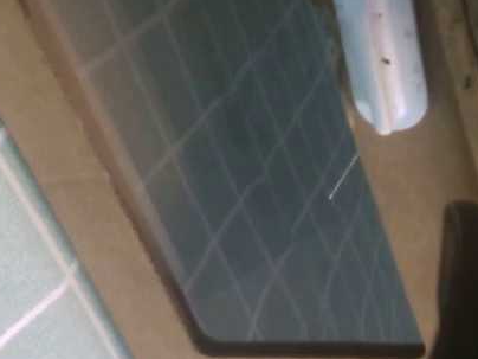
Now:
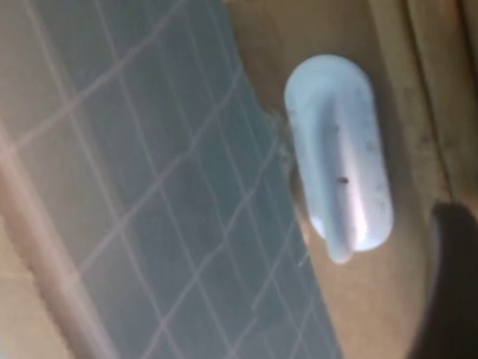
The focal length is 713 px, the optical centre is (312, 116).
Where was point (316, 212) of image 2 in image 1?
[361, 95]
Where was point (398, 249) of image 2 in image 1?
[432, 128]
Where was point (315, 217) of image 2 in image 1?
[360, 100]
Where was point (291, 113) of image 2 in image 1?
[339, 7]
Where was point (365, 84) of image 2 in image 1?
out of view
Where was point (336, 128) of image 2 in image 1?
[377, 19]
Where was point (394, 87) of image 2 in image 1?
out of view
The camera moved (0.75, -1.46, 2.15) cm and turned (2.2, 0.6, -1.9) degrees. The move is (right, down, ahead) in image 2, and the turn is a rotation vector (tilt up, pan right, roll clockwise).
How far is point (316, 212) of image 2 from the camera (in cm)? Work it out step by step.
Match in image 1: (361, 95)
Lens distortion: small
Corrected for the turn = (361, 95) rotated by (-2.2, -0.6, 1.9) degrees = (354, 124)
Shift in y = 124 − 212 = -88 px
Pixels from centre = 124 − 116 = 8 px
Depth = (focal length × move down − pixels from centre × move ahead) ÷ shift = (713 × (-1.46) − 8 × 2.15) ÷ (-88) = (-1040.98 − 17.2) ÷ (-88) = -1058.18 ÷ (-88) = 12.0 cm
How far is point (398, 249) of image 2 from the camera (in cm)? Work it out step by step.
Match in image 1: (432, 128)
Lens distortion: small
Corrected for the turn = (432, 128) rotated by (-2.2, -0.6, 1.9) degrees = (424, 159)
Shift in y = 159 − 249 = -90 px
Pixels from centre = 159 − 116 = 43 px
Depth = (focal length × move down − pixels from centre × move ahead) ÷ shift = (713 × (-1.46) − 43 × 2.15) ÷ (-90) = (-1040.98 − 92.45) ÷ (-90) = -1133.43 ÷ (-90) = 12.6 cm
